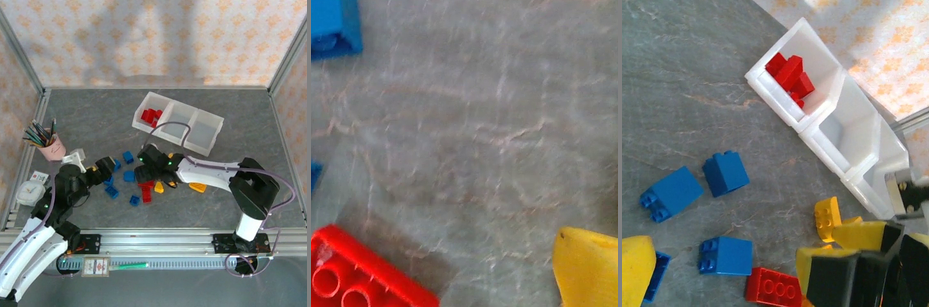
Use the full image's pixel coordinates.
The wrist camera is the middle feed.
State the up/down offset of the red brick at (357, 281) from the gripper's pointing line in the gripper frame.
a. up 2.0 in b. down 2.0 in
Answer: b. down 2.0 in
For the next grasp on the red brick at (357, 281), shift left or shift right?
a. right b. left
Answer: b. left
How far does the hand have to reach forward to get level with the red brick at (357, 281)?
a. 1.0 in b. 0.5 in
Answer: a. 1.0 in
